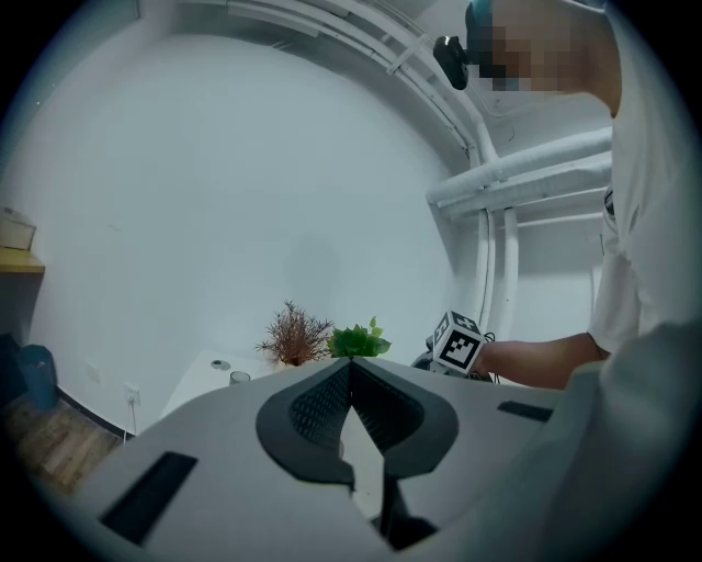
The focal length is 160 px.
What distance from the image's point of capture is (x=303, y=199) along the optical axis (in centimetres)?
67.7

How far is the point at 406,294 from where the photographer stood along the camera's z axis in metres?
0.995

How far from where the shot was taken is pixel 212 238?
1.668 ft

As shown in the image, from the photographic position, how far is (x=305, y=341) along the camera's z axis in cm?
51.5

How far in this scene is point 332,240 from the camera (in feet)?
2.461

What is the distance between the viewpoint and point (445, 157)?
1340 millimetres

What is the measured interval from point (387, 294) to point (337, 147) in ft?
2.819

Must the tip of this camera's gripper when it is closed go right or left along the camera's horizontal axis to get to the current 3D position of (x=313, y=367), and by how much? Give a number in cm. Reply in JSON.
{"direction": "left", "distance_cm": 3.0}

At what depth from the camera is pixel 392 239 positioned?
932mm

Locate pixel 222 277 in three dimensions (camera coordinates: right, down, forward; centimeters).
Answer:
(-47.6, -0.8, 53.0)

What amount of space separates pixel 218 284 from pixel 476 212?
166.7 centimetres

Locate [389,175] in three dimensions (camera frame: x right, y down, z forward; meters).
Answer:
(0.254, -0.660, 0.933)

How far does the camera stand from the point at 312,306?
2.312 feet

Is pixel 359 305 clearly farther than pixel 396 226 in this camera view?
No

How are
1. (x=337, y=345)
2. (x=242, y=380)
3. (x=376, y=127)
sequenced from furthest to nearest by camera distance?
(x=376, y=127)
(x=337, y=345)
(x=242, y=380)

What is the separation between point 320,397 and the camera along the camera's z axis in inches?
2.86

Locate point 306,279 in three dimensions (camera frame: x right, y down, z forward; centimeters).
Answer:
(-18.4, 0.0, 69.2)

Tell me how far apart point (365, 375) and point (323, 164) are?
89.7 cm

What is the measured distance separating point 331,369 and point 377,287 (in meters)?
0.809

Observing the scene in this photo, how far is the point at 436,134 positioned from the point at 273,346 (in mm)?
2213

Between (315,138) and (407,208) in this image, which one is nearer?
(315,138)

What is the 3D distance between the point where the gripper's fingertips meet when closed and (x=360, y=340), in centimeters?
47.8

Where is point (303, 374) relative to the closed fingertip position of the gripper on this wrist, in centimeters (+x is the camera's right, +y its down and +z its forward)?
(-3.3, -0.1, -2.8)

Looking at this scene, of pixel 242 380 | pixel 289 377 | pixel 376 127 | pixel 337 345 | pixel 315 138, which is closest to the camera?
pixel 289 377

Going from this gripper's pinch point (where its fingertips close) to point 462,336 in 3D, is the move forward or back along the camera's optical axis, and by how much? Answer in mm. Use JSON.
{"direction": "forward", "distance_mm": 109}

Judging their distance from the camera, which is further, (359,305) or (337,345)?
(359,305)

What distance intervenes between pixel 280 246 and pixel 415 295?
850mm
